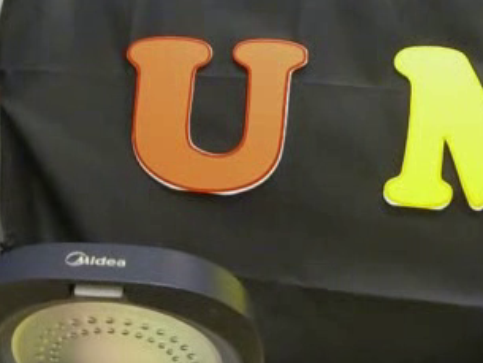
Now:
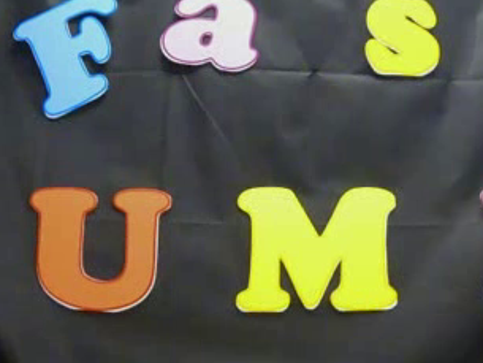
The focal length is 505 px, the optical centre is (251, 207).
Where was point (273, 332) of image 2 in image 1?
[427, 235]
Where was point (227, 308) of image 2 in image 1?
[372, 198]
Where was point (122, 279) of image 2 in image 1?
[239, 153]
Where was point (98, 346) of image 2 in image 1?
[204, 238]
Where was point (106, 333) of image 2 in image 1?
[215, 222]
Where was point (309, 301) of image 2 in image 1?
[476, 200]
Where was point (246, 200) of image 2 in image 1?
[405, 60]
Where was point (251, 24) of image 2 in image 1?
out of view
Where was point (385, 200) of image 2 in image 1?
out of view
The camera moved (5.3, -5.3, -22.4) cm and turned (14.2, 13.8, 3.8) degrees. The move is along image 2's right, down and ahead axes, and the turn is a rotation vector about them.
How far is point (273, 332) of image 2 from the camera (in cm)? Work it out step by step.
Same point in image 1: (427, 235)
Lens distortion: too large to triangulate
Estimated depth ≈ 98.7 cm
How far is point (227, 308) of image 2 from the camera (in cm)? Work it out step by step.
Same point in image 1: (372, 198)
Lens distortion: too large to triangulate
Estimated depth ≈ 100.0 cm
